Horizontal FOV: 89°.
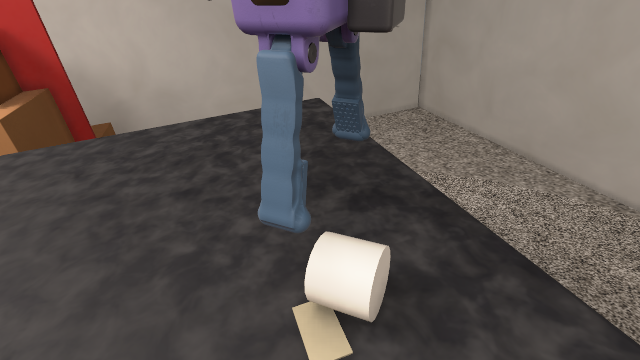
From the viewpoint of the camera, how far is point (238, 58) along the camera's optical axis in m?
2.414

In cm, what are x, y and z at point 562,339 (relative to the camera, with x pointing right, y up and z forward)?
(22.4, -14.8, 30.4)

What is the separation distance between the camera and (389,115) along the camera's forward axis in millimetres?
3009

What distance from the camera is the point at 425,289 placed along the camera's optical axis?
36.4 centimetres

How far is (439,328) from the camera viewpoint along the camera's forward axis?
1.059 ft

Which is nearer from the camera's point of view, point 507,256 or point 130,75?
point 507,256

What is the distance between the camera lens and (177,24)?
2.192m

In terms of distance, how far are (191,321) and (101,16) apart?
2388mm

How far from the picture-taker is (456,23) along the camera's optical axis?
2450 mm

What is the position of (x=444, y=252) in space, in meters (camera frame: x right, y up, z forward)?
(0.155, -0.091, 0.410)

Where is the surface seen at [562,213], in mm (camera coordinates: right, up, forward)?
(1215, -168, 1645)

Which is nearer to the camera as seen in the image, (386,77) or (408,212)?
(408,212)

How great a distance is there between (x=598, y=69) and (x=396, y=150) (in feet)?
3.841

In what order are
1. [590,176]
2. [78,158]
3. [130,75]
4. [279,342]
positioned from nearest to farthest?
1. [279,342]
2. [78,158]
3. [590,176]
4. [130,75]

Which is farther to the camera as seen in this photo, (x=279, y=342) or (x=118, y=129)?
(x=118, y=129)

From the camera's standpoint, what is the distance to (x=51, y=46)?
1.301 metres

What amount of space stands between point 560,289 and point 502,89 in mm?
2210

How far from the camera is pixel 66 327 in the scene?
1.176 feet

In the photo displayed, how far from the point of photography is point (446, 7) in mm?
2508

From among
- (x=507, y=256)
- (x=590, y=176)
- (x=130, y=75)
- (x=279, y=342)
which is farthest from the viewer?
(x=130, y=75)

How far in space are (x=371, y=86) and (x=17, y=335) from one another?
110.97 inches

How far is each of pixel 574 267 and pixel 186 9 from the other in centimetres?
256.9

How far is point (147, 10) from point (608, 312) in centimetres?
279.9
